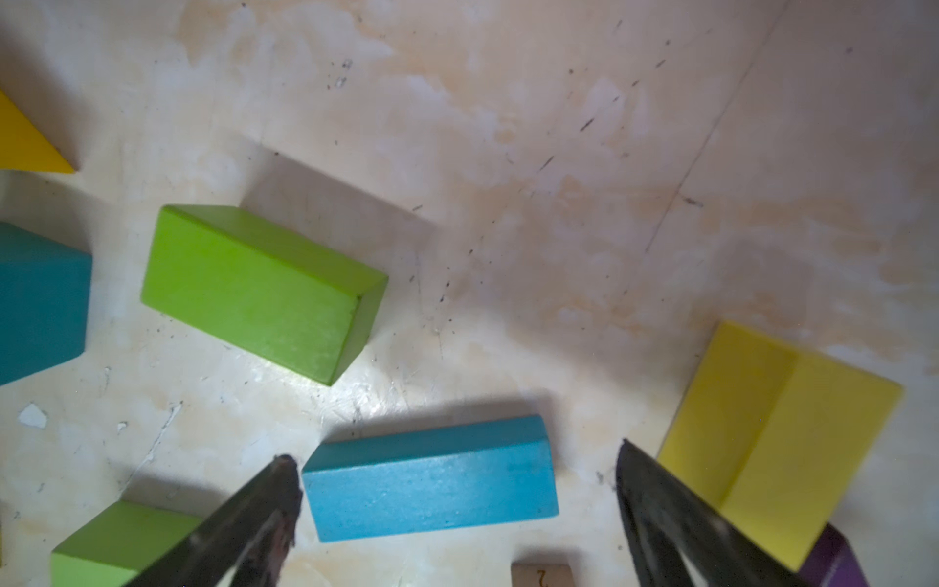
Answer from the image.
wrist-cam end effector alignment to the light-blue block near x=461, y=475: Right: 0 centimetres; down: 2 centimetres.
